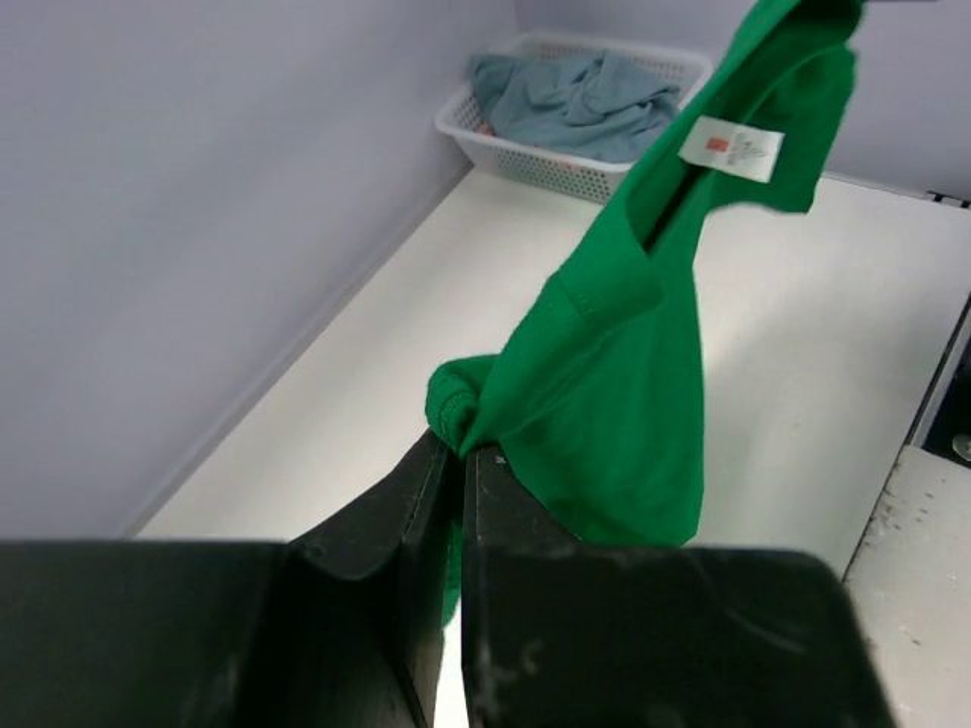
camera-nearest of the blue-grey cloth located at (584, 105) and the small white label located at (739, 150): the small white label
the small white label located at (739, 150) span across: 1.6cm
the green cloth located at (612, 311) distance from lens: 12.9cm
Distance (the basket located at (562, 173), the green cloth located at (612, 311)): 76.4cm
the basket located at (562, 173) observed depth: 83.8cm
